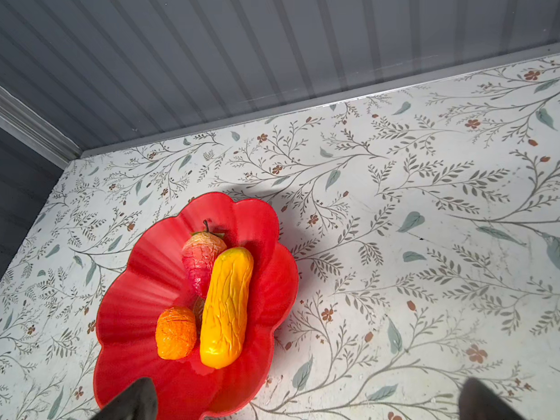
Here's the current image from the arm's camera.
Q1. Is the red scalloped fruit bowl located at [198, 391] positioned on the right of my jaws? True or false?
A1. false

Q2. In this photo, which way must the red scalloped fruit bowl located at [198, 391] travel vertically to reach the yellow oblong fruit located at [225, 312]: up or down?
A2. up

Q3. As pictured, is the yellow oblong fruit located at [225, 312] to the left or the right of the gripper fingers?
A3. left

